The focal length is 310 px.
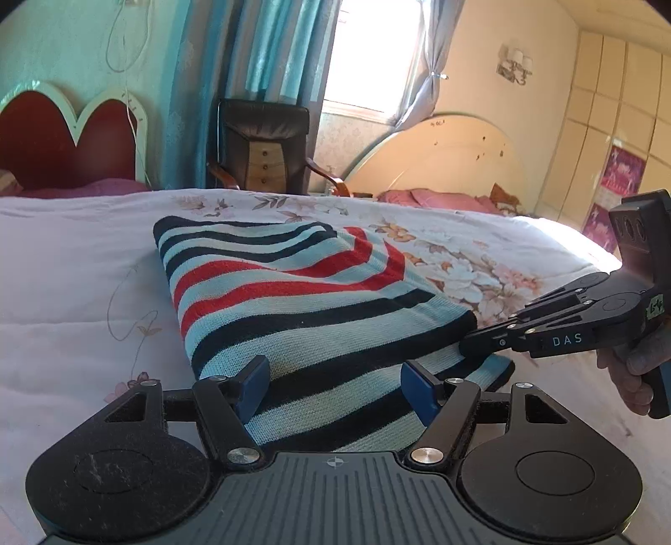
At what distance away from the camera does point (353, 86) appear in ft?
5.064

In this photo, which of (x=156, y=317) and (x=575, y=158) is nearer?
(x=156, y=317)

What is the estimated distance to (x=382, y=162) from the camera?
1.843 meters

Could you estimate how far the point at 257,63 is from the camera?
3.931 feet

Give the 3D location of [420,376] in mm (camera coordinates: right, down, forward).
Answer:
(33, 34, 119)

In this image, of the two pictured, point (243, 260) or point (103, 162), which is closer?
point (243, 260)

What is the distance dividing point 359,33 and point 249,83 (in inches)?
28.10

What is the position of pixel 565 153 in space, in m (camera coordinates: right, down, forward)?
(2.299, -1.388, 2.334)

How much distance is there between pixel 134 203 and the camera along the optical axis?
0.385m

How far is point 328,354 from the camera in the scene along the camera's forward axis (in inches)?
6.98

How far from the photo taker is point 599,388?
25.8cm

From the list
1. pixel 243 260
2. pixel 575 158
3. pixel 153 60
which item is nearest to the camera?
pixel 243 260

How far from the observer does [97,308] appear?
21.1 cm

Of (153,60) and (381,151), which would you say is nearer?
(153,60)

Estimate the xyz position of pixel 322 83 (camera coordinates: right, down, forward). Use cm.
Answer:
(-7.6, -105.5, 135.4)

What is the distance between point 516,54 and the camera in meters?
1.541

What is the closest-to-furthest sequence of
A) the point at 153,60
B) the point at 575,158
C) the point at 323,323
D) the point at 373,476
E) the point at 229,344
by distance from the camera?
the point at 373,476
the point at 229,344
the point at 323,323
the point at 153,60
the point at 575,158

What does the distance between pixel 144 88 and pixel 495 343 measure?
169.1cm

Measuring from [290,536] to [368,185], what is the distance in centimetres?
200.2

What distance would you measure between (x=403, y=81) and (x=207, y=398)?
2076 mm

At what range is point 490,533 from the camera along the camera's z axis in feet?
0.129

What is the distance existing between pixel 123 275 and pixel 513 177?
9.561 ft

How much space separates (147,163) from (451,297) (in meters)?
1.542
